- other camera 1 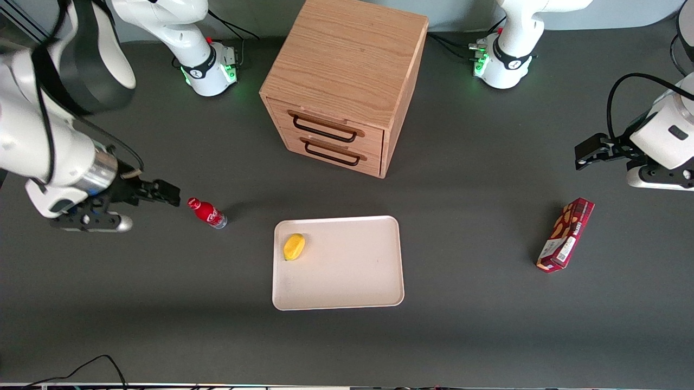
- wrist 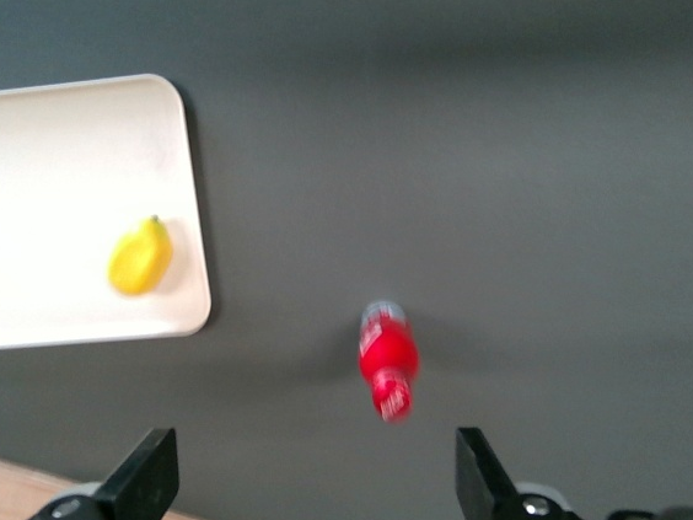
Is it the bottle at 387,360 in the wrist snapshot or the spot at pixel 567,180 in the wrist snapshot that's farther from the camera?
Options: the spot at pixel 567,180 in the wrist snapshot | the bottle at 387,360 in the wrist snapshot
the spot at pixel 567,180 in the wrist snapshot
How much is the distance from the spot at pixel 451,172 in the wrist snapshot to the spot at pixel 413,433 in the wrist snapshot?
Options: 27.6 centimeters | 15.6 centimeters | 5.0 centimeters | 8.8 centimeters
27.6 centimeters
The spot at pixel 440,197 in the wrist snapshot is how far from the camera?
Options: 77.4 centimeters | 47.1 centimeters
47.1 centimeters
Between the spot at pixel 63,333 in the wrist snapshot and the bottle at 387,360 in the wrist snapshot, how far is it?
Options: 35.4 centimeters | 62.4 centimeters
35.4 centimeters
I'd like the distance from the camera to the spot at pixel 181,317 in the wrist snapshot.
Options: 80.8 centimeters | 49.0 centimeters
49.0 centimeters
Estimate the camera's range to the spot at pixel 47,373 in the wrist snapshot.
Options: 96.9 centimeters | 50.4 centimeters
50.4 centimeters
